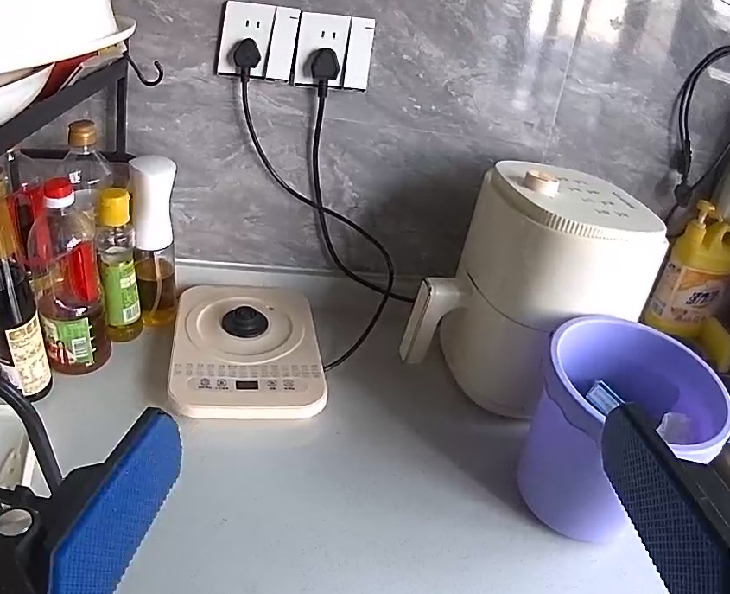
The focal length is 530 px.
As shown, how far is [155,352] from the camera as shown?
594mm

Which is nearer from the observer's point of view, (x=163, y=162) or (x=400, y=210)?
(x=163, y=162)

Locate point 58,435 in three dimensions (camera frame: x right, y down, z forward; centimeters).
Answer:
(-30.7, 14.2, 45.8)

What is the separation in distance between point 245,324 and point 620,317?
423mm

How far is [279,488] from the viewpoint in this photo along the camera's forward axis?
47.0 centimetres

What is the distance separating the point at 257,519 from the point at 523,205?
0.386 meters

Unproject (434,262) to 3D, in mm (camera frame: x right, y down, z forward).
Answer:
(96, -48, 735)

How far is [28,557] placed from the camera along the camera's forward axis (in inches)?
2.50

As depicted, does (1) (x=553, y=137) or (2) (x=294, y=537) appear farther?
(1) (x=553, y=137)

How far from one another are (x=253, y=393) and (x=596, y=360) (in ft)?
1.169

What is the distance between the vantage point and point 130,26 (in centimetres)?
29.7

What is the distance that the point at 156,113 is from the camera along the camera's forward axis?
1.867ft

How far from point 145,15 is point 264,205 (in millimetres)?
279

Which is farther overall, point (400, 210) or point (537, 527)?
point (400, 210)

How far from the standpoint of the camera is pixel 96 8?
0.269m

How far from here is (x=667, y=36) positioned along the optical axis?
0.585 m

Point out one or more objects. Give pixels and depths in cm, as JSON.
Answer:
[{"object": "bucket", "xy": [566, 461], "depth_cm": 41.6}]

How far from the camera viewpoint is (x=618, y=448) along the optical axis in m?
0.100
